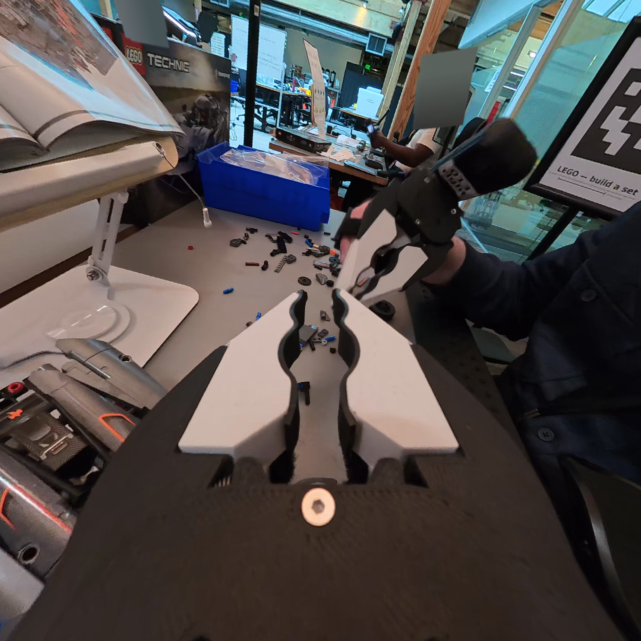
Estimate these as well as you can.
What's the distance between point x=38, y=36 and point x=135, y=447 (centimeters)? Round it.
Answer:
33 centimeters.
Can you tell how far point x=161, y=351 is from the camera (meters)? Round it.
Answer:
0.30 meters.
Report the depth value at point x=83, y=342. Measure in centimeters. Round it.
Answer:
18 centimeters.
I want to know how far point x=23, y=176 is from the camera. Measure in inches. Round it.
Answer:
6 inches.
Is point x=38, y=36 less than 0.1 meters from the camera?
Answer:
No.
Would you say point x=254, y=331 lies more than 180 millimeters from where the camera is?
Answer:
No.
